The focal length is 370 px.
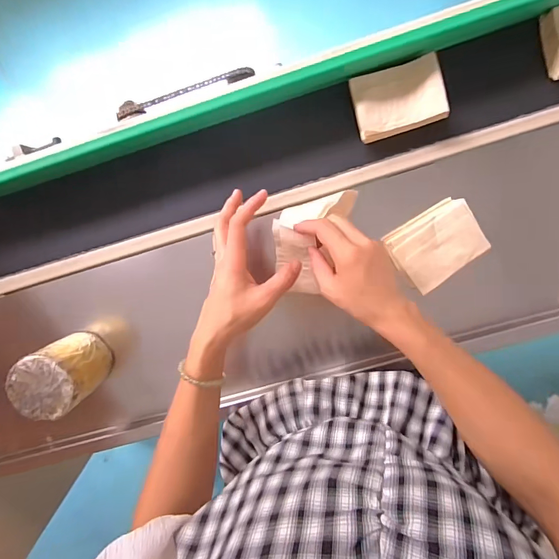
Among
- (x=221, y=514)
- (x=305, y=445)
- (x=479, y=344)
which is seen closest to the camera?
(x=221, y=514)

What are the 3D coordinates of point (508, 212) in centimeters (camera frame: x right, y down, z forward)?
(60.4, -17.7, 98.7)

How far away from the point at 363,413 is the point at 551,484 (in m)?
0.17

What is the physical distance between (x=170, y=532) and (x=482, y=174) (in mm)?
1094

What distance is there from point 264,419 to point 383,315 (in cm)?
19.0

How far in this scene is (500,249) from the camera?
1.04 m

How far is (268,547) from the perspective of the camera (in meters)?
0.24

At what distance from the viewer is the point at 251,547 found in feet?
0.81

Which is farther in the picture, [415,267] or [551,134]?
[551,134]

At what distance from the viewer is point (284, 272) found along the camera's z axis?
1.344 ft

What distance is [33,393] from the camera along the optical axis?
441 mm

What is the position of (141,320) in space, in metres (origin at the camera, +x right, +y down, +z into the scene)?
(-0.286, 0.084, 0.775)

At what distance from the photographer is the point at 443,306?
3.584ft

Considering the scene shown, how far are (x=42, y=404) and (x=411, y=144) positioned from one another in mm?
549

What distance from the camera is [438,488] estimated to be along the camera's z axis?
256 millimetres

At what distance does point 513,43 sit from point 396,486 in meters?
0.51

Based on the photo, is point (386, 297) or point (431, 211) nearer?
point (386, 297)

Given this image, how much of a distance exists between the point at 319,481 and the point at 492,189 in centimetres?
100.5

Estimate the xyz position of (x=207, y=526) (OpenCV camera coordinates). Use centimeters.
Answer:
(-5.8, 19.8, 30.0)

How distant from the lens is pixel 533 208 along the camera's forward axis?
36.60 inches

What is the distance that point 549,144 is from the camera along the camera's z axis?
853mm

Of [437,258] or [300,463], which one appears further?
[437,258]

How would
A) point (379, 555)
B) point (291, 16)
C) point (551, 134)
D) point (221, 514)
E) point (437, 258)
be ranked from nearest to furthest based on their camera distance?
point (379, 555) < point (221, 514) < point (437, 258) < point (551, 134) < point (291, 16)
